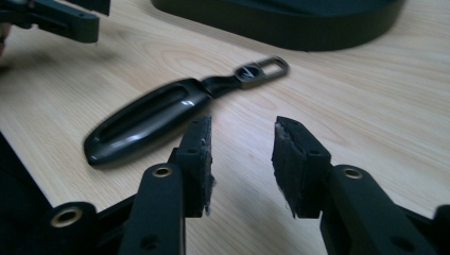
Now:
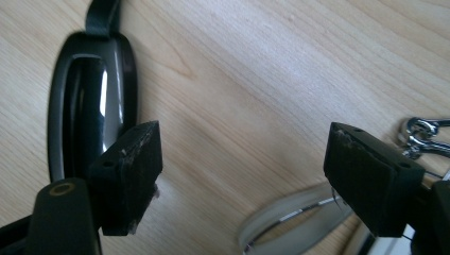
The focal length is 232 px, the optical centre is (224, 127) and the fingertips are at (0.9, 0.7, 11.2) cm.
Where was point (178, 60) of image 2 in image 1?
[330, 132]
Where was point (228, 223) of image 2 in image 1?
out of view
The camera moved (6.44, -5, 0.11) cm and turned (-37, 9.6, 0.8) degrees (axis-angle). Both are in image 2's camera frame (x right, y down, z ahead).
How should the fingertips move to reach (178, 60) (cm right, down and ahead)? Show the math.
In image 1: (330, 132)
Lens distortion: small
Corrected for the turn = (330, 132) rotated by (37, -9.6, -0.8) degrees = (302, -36)
Parallax in x = 302 - 178 = 124 px
Pixels from centre = 302 - 224 = 78 px
Depth = (focal length × move right - pixels from centre × move ahead) / parallax = (232 × 6.44 - 78 × 0.11) / 124 = (1494.08 - 8.58) / 124 = 1485.5 / 124 = 12.0 cm
Right of the camera = (x - centre x) × depth / focal length = (178 - 224) × 12.0 / 232 = -2.4 cm
Down from the camera = (y - centre y) × depth / focal length = (60 - 127) × 12.0 / 232 = -3.5 cm
Offset = (right, down, depth) - fingertips = (-2.4, -3.5, 12.0) - (0.9, 0.7, 11.2) = (-3.3, -4.2, 0.8) cm
Between the fingers? no
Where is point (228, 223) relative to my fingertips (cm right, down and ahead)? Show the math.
In image 1: out of view, so can't triangulate
Estimated depth ≈ 11.9 cm
Right of the camera = (x - centre x) × depth / focal length = (228 - 224) × 11.9 / 232 = 0.2 cm
Down from the camera = (y - centre y) × depth / focal length = (223 - 127) × 11.9 / 232 = 4.9 cm
Offset = (right, down, depth) - fingertips = (0.2, 4.9, 11.9) - (0.9, 0.7, 11.2) = (-0.7, 4.2, 0.7) cm
Between the fingers? no
